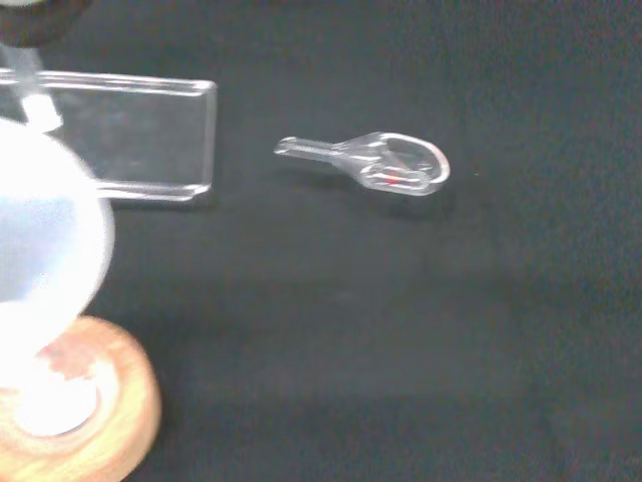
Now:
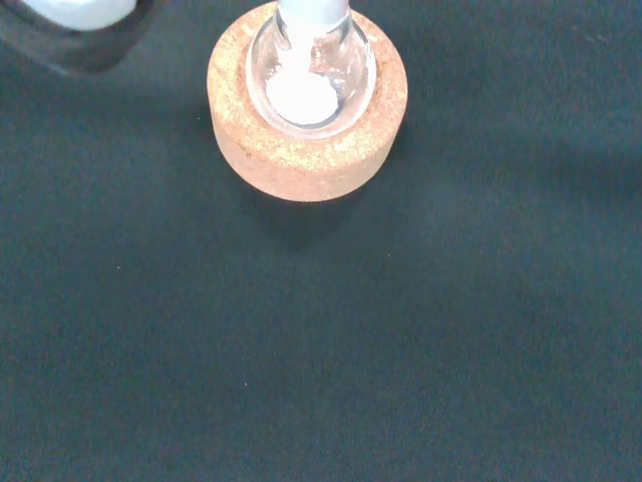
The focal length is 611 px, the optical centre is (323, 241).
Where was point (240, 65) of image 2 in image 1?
out of view
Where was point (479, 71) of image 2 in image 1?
[236, 345]
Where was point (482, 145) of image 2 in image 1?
[237, 417]
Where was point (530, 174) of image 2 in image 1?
[282, 439]
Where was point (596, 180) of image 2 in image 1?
[343, 434]
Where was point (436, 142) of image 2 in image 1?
[194, 421]
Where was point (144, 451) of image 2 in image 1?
out of view
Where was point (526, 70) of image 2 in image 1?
[277, 337]
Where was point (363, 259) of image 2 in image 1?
out of view
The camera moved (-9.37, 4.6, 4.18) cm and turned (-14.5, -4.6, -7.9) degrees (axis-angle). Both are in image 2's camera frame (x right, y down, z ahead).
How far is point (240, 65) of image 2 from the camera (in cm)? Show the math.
In image 1: out of view, so can't triangulate
Depth ≈ 23.7 cm
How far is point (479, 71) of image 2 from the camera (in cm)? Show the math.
In image 1: (236, 345)
Lens distortion: small
Without the rotation = (236, 345) rotated by (14.5, 4.6, 7.9) degrees = (284, 180)
Parallax in x = 284 − 479 = -195 px
Pixels from centre = 284 − 323 = -39 px
Depth = (focal length × move right − pixels from centre × move ahead) ÷ parallax = (611 × (-9.37) − (-39) × 4.18) ÷ (-195) = (-5725.07 − (-163.02)) ÷ (-195) = -5562.05 ÷ (-195) = 28.5 cm
